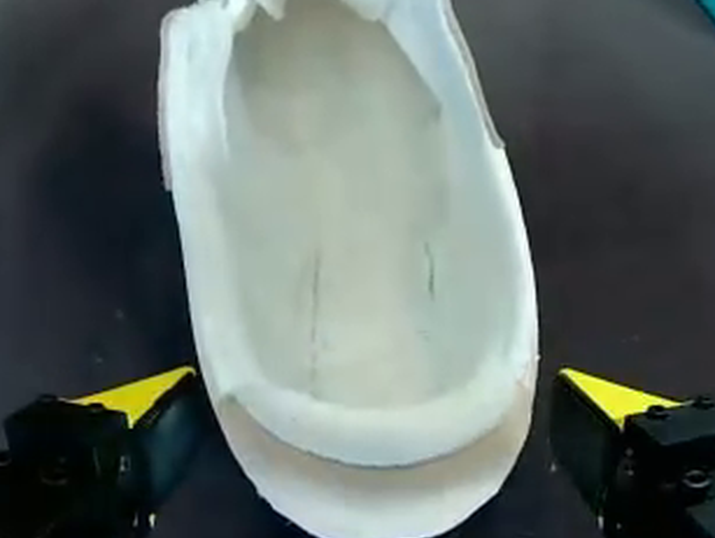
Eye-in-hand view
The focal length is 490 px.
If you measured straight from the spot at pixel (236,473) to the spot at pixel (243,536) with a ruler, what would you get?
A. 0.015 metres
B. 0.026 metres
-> B
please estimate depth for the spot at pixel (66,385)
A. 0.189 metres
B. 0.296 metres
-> A
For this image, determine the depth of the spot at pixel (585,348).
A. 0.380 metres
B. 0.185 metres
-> B
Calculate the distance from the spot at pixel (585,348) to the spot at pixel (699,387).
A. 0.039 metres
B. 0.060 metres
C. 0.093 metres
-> B
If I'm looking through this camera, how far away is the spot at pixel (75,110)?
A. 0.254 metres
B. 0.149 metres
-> A
